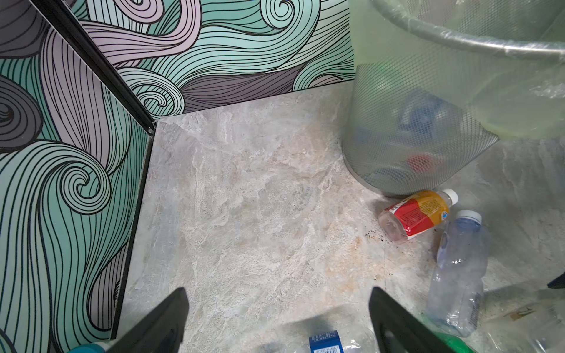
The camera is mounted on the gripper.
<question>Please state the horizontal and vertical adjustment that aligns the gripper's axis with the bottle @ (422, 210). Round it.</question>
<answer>9 inches right, 4 inches down</answer>
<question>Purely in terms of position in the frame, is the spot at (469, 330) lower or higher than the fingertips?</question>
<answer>lower</answer>
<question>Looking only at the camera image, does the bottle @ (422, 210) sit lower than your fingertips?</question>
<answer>no</answer>
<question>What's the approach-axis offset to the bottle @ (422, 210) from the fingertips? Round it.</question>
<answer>around 8 inches</answer>
